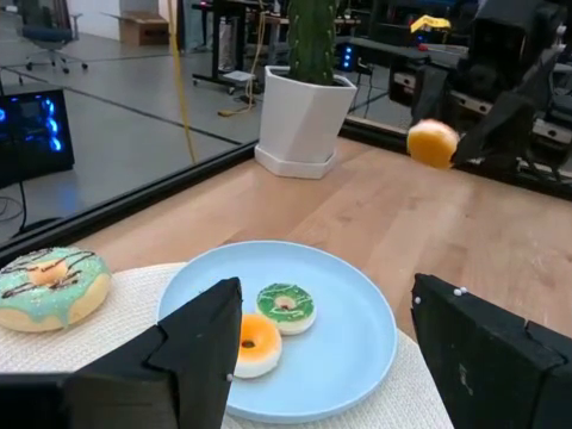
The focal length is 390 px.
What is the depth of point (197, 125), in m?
3.249
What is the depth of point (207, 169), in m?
0.545
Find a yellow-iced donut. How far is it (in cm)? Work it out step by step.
Position in the image: (259, 352)
Edges: (255, 377), (264, 317)
Apparent span = √((264 - 255)² + (377 - 317)²) = 61 px
Real span ≈ 4.4 cm
Depth = focal length · real span / apparent span = 390 · 4.4 / 61 = 28.1 cm
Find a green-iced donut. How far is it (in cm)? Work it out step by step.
Position in the image: (286, 305)
Edges: (266, 287), (309, 326)
Apparent span = √((309 - 266)² + (326 - 287)²) = 58 px
Real span ≈ 5.0 cm
Depth = focal length · real span / apparent span = 390 · 5.0 / 58 = 33.6 cm
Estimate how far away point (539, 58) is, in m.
0.333
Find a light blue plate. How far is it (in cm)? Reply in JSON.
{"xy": [336, 359], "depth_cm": 29.6}
